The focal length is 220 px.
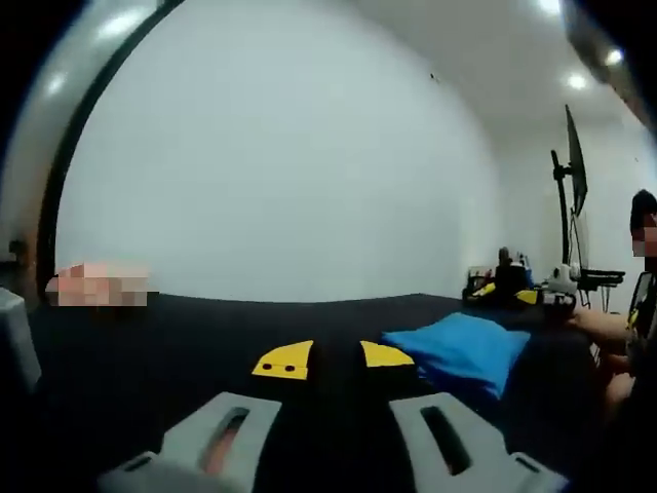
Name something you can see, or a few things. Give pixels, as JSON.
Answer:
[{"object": "black tabletop", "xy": [154, 339]}, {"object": "blue cloth", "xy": [460, 350]}]

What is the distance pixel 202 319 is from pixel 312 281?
35.9 centimetres

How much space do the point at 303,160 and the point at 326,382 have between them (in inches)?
23.06

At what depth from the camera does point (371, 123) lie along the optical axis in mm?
766

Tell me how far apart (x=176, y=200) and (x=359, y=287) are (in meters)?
0.62

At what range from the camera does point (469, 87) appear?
4.390 ft

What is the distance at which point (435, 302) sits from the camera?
0.69 metres

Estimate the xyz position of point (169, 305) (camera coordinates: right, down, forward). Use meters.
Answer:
(-0.333, 0.120, 0.342)

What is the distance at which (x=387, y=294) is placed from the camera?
2.634 ft

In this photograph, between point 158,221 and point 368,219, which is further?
point 368,219

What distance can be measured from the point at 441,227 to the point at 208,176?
1.05m

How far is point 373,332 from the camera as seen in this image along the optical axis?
0.37 m

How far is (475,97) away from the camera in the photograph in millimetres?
1423

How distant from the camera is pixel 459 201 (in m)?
1.18

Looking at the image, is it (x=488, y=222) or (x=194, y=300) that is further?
(x=488, y=222)

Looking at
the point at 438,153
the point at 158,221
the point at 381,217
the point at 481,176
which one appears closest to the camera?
the point at 158,221

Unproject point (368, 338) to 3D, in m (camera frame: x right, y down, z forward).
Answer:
(0.058, 0.149, 0.329)

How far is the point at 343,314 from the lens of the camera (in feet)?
1.62
